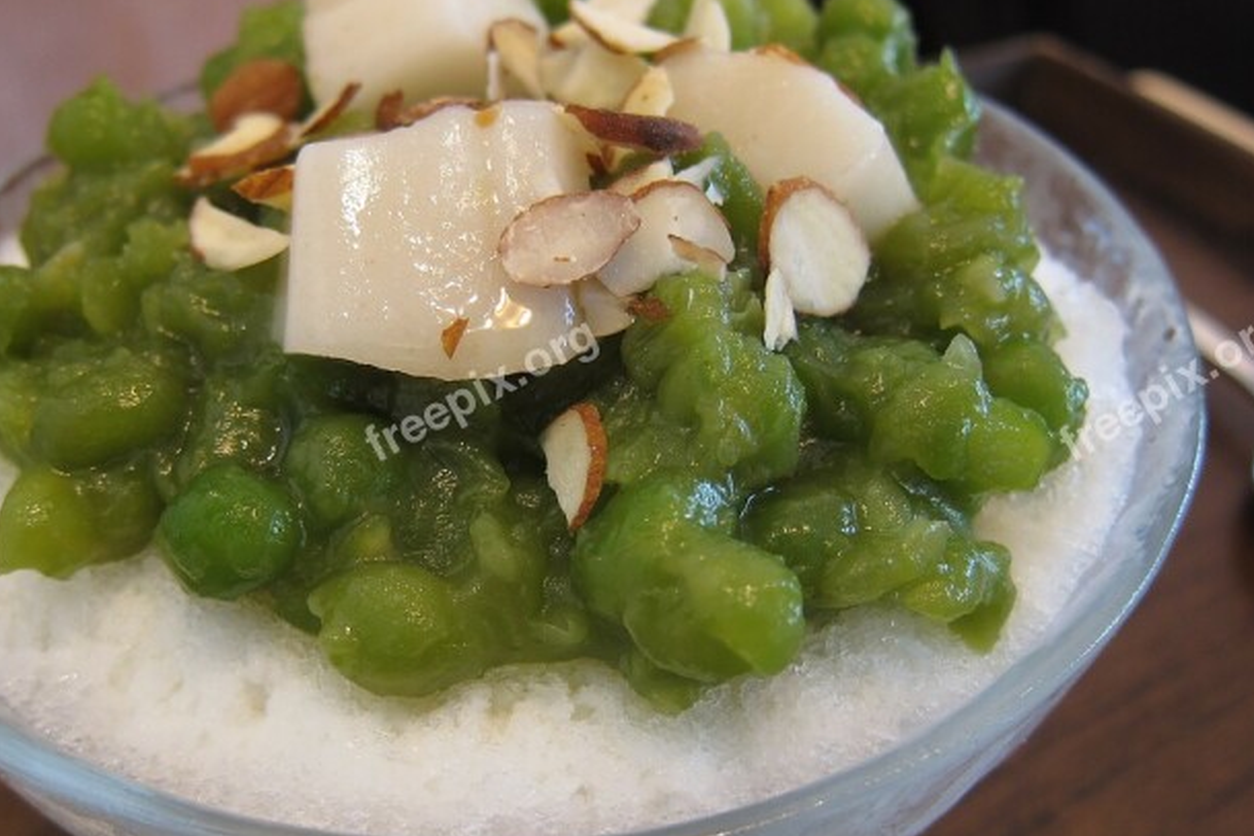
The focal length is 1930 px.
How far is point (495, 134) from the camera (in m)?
0.187
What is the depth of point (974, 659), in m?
0.175
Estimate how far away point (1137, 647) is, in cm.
24.6
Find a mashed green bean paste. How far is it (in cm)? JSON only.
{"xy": [478, 501], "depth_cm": 17.8}
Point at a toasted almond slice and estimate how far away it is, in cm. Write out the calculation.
Pixel: (637, 130)
Edge pixels: (565, 112), (701, 143)
Size in pixels = √((701 - 565)² + (143 - 112)²) = 139 px
True size ≈ 1.4 cm
Distance = focal length · true size / size in pixels = 1930 · 1.4 / 139 = 19.4 cm
